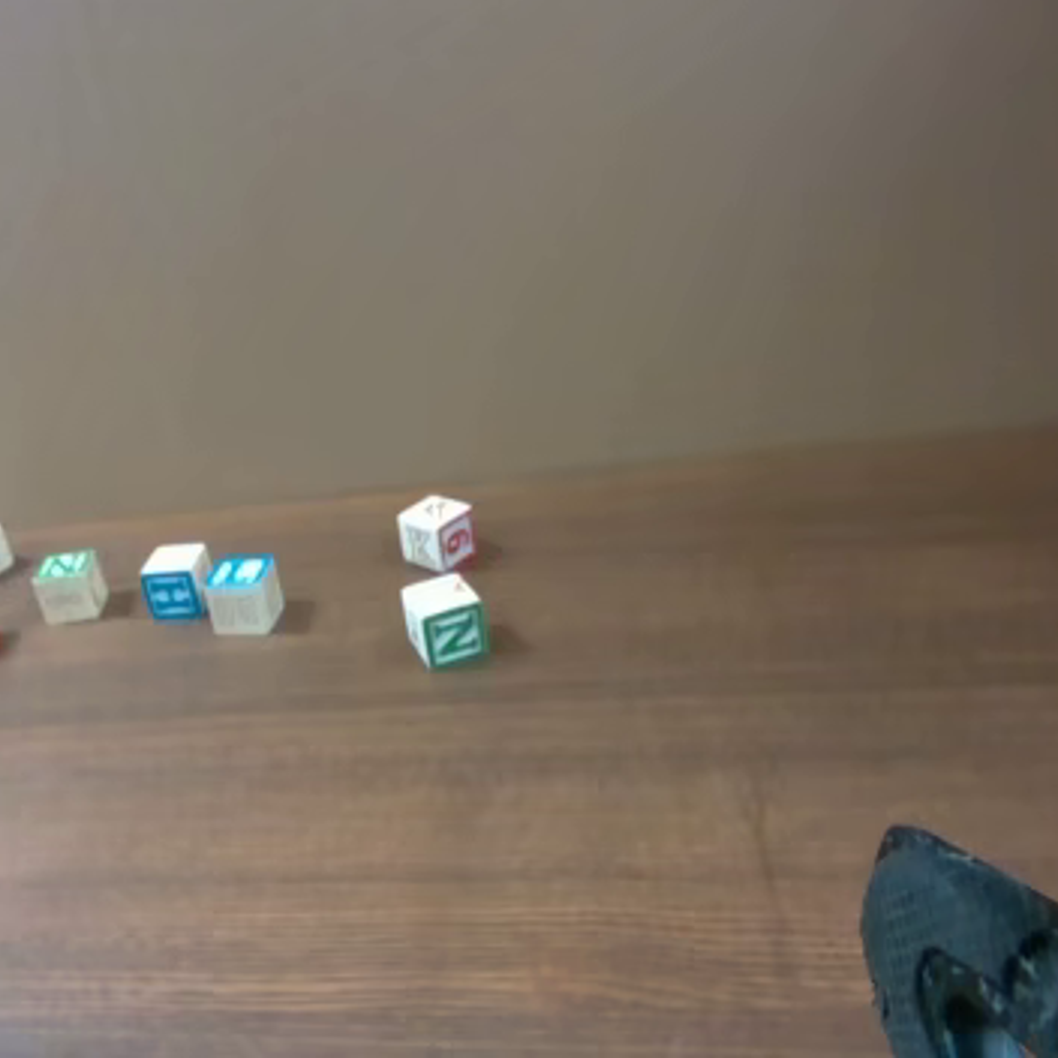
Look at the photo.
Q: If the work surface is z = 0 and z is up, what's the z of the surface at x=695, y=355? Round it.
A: Its height is 7 centimeters.
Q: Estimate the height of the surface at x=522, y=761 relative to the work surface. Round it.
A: It's 0 centimeters up.
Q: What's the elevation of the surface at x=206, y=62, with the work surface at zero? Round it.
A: It's 27 centimeters up.
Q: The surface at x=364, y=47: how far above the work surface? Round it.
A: It's 27 centimeters up.
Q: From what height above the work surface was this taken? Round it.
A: It's 26 centimeters up.
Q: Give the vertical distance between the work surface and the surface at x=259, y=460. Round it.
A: It's 3 centimeters up.
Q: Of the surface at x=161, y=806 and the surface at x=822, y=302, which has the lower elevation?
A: It's the surface at x=161, y=806.
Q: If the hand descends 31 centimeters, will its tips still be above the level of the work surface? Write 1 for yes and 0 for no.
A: 0
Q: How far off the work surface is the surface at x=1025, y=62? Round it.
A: It's 21 centimeters up.
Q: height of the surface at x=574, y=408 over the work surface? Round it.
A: It's 4 centimeters up.
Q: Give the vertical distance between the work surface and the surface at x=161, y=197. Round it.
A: Its height is 20 centimeters.
